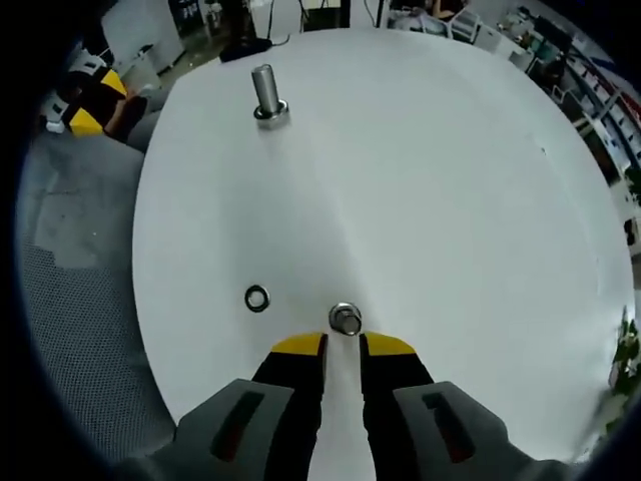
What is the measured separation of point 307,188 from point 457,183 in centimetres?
13.4

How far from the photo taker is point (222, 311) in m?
0.13

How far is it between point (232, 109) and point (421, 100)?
0.23 meters

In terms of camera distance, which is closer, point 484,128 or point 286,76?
point 484,128

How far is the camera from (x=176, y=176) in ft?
0.57

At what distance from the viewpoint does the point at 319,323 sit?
0.433ft

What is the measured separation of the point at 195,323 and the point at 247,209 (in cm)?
10.1

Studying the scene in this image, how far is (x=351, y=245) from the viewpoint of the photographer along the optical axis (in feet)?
0.49

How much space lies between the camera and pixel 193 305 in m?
0.13

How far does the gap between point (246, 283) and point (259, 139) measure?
0.14m

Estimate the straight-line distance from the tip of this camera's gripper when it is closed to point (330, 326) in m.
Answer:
0.01

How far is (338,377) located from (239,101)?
1.016 ft

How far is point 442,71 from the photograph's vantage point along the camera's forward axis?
0.25 m

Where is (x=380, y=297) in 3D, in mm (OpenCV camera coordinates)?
(30, 39, 137)

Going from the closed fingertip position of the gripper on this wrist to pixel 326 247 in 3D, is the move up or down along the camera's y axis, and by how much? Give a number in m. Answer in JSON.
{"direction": "up", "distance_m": 0.050}

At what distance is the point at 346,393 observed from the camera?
11.6 cm

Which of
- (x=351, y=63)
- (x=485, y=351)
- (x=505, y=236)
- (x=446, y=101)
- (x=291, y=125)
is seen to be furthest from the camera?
(x=351, y=63)

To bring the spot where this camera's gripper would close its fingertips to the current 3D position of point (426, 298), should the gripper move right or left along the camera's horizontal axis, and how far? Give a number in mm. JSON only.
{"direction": "right", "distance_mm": 53}

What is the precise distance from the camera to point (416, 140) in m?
0.18

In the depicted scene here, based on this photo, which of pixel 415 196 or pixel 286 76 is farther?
pixel 286 76

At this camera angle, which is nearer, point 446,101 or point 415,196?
point 415,196

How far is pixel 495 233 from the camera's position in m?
0.15

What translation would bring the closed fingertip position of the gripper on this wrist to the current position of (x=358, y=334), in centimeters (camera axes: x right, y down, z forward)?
(0.4, 0.7, 0.2)

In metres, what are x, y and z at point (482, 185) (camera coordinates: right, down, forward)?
(0.145, -0.053, 0.168)

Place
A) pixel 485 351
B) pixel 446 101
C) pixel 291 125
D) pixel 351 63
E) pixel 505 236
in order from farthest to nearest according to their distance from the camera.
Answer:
pixel 351 63 → pixel 446 101 → pixel 291 125 → pixel 505 236 → pixel 485 351

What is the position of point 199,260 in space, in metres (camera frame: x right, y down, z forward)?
(-0.109, 0.016, 0.145)

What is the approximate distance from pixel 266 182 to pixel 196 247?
0.08 meters
